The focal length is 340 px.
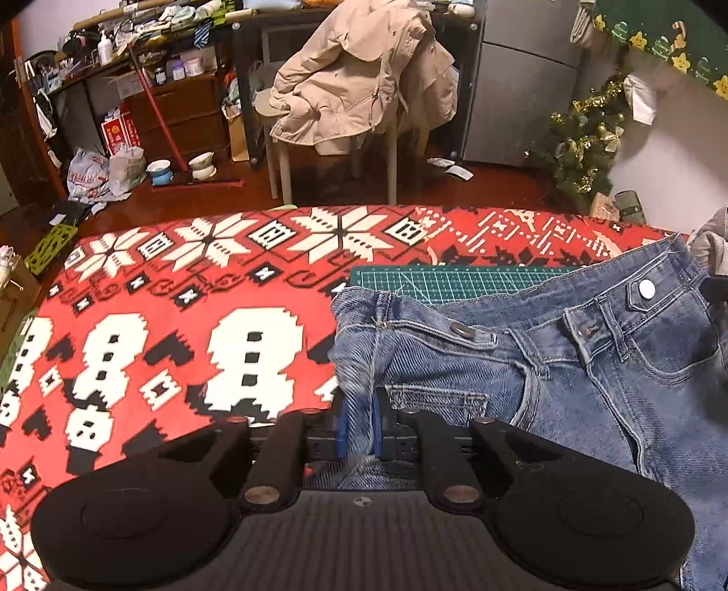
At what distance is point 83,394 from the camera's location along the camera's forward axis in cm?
19.3

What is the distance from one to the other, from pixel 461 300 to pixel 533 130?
149.8 centimetres

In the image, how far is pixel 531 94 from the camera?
1.109 m

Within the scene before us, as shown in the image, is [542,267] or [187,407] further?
[542,267]

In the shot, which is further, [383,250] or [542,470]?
[383,250]

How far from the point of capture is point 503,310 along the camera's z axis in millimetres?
234

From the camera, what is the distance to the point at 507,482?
66 mm

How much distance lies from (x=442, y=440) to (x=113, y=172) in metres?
1.909

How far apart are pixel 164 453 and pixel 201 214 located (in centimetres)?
135.8

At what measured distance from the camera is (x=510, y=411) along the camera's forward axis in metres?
0.168

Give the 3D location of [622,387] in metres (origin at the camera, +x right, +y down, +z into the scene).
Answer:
(0.192, 0.051, 0.194)

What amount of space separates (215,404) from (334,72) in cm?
89.1

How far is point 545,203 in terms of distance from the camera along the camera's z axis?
127.0cm

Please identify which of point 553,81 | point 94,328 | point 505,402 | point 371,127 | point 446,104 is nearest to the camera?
point 505,402

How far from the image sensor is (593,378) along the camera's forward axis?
196 millimetres

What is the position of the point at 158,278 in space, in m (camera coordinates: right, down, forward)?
(-0.189, -0.037, 0.270)

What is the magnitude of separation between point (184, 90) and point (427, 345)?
1608 millimetres

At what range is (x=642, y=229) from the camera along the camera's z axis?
355 millimetres

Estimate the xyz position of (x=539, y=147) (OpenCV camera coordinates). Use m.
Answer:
(0.807, -0.784, 1.257)

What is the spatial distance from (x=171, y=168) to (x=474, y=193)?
1.419m

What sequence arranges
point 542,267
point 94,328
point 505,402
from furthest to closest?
point 542,267, point 94,328, point 505,402

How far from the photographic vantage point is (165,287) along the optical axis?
10.36 inches

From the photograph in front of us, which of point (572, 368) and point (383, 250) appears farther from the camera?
point (383, 250)
